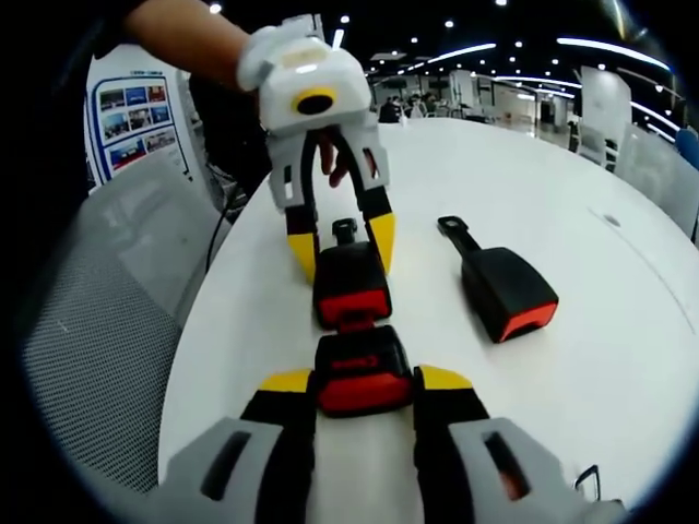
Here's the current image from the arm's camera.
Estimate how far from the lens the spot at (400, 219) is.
10.0 inches.
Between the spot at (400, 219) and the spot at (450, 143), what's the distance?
19.4 inches.
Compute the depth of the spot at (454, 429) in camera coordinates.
2.1 inches.
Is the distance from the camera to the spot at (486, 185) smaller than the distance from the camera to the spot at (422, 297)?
Nope.
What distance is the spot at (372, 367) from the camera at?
4.1 inches.
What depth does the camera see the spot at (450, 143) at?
22.3 inches.
